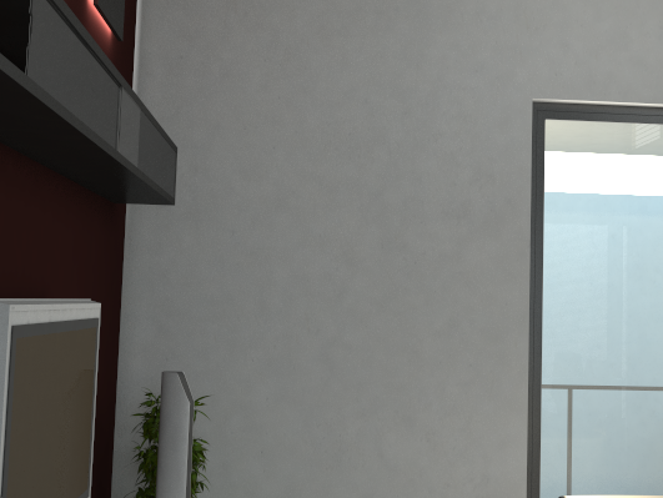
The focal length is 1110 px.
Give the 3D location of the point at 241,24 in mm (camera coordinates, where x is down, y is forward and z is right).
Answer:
(-1265, 6220, -504)

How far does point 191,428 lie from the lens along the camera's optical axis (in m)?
5.24

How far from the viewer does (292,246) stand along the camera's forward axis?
243 inches

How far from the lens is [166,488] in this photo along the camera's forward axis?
5.20m

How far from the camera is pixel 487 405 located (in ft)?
20.2

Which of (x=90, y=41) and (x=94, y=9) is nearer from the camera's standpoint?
(x=90, y=41)

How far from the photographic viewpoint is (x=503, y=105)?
6.24 meters

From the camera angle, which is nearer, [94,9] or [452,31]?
[94,9]

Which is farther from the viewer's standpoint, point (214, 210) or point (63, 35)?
point (214, 210)

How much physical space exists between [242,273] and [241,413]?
758 millimetres

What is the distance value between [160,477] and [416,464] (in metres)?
1.56

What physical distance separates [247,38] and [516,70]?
1538 millimetres

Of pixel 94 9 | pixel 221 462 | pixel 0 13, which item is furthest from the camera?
pixel 221 462

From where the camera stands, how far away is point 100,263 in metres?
5.43

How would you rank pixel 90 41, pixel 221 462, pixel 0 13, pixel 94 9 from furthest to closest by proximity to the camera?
1. pixel 221 462
2. pixel 94 9
3. pixel 90 41
4. pixel 0 13

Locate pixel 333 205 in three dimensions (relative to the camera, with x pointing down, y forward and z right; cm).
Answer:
(-25, 619, 2)

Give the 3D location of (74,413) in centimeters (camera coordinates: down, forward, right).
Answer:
(56, 392, -88)

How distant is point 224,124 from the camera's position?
6.19m

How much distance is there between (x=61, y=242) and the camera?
4.53 metres

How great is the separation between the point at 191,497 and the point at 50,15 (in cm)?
354

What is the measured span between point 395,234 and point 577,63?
1.45 meters

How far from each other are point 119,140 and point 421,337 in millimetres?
2699

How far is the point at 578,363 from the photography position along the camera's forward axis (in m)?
6.29
